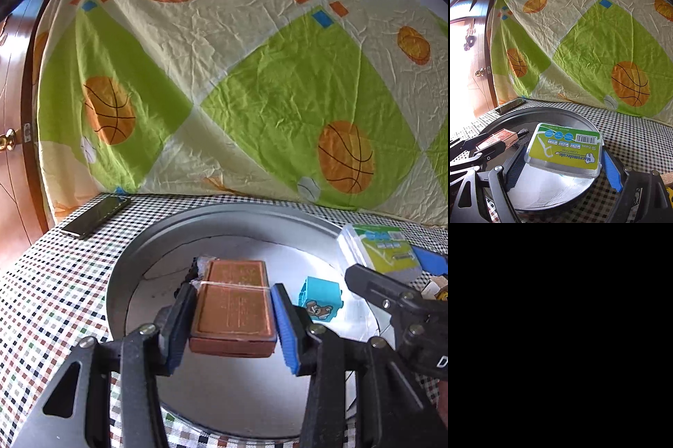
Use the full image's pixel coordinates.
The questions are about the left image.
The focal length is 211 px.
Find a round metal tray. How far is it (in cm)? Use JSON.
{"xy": [142, 262], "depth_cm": 21.0}
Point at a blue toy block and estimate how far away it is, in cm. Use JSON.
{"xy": [322, 297], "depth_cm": 18.1}
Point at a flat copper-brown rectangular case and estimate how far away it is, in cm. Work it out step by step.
Position in the image: (234, 303)
Edges: (196, 306), (272, 310)
Size in pixels = √((272 - 196)² + (310 - 306)²) = 76 px
True size ≈ 4.0 cm
Depth = focal length × true size / size in pixels = 211 × 4.0 / 76 = 11.1 cm
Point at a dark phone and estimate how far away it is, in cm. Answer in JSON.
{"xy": [95, 217], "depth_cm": 33.8}
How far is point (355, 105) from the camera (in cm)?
31.0
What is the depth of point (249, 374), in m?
0.143
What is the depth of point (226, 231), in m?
0.295
